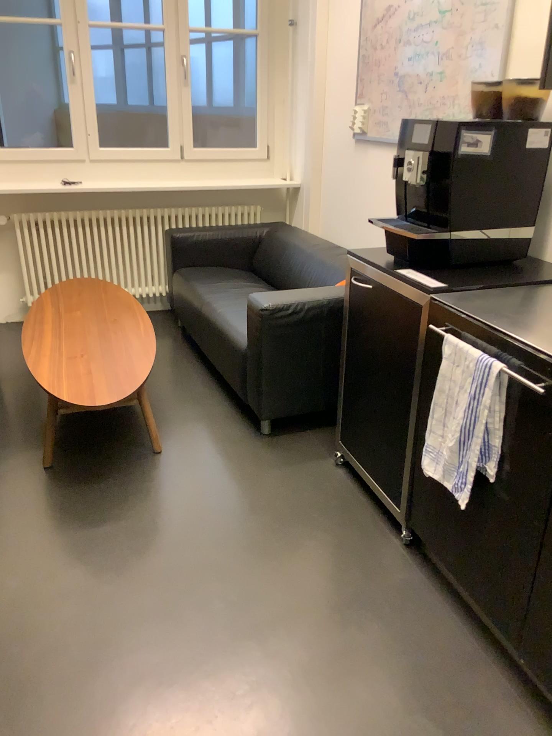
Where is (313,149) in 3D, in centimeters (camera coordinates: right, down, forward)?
(25, -135, 390)

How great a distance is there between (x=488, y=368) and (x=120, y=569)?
4.24ft

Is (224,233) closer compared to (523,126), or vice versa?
(523,126)

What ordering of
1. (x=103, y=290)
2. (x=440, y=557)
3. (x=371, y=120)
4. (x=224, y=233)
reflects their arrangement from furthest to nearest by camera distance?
(x=224, y=233) → (x=103, y=290) → (x=371, y=120) → (x=440, y=557)

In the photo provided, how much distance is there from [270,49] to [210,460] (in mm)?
2938

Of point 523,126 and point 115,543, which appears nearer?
point 523,126

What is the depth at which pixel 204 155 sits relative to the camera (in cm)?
437

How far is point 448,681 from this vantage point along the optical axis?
1584mm

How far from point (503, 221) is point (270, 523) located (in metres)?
1.30

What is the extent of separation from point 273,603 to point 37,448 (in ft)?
4.40

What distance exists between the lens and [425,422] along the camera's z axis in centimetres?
174

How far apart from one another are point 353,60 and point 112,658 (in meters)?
3.03

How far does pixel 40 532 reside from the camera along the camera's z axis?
211 cm

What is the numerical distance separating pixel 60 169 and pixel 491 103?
2.91 meters

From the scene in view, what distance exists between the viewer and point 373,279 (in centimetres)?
206

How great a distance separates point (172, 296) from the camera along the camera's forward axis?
394cm

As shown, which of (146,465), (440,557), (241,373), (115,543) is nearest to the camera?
(440,557)

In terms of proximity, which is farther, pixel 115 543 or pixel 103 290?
pixel 103 290

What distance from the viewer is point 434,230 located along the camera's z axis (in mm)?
1938

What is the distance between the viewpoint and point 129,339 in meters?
2.73

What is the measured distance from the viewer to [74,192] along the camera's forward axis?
3.82m

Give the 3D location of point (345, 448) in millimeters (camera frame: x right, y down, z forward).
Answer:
(286, 361, 2471)

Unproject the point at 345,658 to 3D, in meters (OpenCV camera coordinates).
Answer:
(0.19, 0.81, 1.65)
